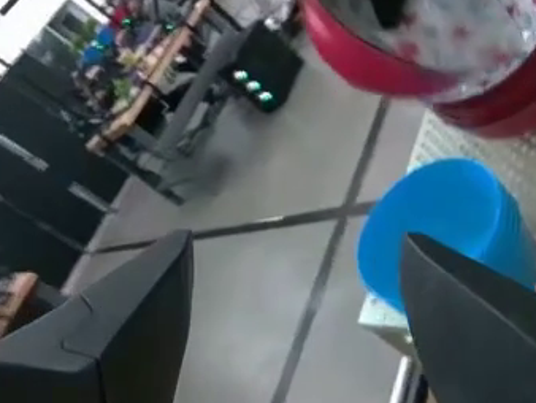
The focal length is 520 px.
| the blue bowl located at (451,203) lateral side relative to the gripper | right |
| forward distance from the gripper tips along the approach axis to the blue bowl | 27.7 cm |
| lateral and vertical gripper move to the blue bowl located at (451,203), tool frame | right 14.1 cm / down 10.9 cm |
